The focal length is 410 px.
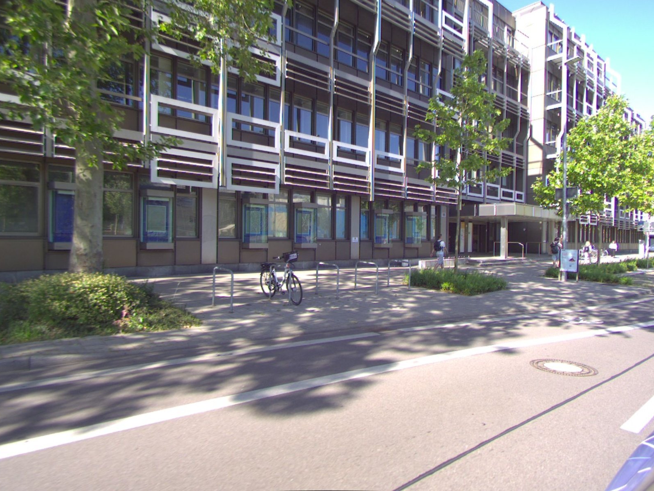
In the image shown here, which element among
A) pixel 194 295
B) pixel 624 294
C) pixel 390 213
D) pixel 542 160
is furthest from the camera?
pixel 542 160

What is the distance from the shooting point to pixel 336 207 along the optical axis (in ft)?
62.4

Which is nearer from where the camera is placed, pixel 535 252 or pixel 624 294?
pixel 624 294

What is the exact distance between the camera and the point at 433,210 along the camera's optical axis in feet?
80.2

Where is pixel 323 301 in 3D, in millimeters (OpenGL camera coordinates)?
(-97, -1304, -9898)

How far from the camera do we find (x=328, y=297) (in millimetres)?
10340

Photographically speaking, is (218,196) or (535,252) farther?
(535,252)

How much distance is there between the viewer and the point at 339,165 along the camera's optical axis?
57.5 feet

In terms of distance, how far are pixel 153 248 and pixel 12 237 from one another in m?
3.72

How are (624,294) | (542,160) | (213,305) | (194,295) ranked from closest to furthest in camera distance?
(213,305) → (194,295) → (624,294) → (542,160)

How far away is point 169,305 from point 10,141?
24.9ft

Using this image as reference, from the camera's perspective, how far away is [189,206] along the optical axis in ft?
51.9

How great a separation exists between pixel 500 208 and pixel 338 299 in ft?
58.6

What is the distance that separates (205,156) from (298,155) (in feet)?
15.5

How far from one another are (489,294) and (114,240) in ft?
38.3

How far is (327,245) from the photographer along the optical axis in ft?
61.0

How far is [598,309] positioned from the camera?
990 cm

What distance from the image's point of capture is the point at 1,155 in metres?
11.1

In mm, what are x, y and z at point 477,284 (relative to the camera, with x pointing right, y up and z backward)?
(4645, -1144, -12497)

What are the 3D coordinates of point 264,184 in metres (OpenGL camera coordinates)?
(-2.57, 2.41, -16.58)

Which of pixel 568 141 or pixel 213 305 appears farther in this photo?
pixel 568 141

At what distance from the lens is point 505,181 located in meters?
34.9

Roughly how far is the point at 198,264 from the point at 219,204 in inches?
94.0
